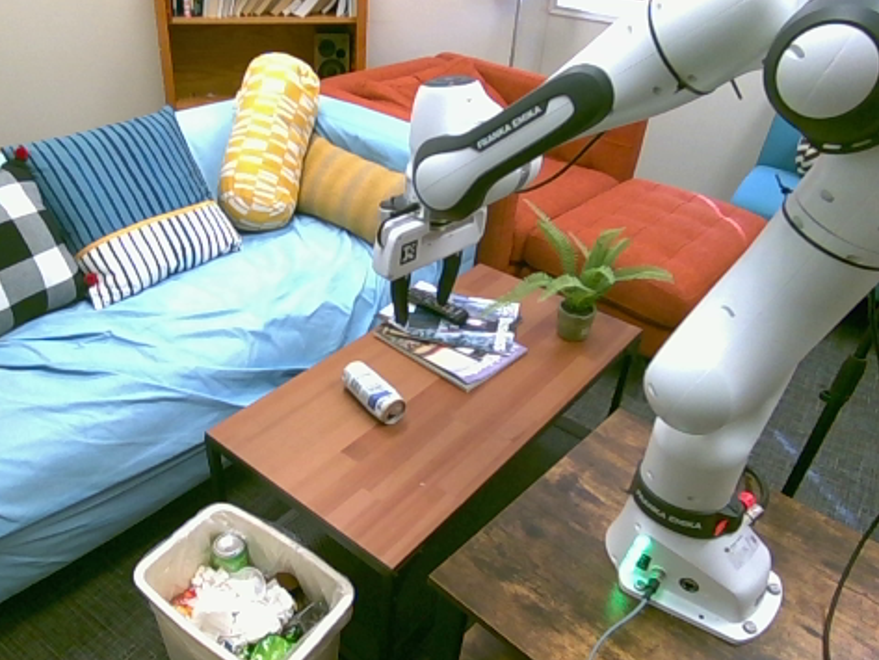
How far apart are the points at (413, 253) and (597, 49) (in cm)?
37.1
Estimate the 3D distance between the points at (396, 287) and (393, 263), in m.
0.071
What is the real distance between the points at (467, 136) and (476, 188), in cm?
5.7
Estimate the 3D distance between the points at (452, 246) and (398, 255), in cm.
11.2
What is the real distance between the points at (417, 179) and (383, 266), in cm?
16.9
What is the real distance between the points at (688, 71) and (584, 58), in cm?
9.6
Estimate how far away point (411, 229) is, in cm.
98.4
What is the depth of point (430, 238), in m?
1.025
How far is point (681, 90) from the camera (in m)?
0.696
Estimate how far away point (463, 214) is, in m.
0.846
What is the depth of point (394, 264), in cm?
99.5
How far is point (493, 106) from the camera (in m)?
0.899
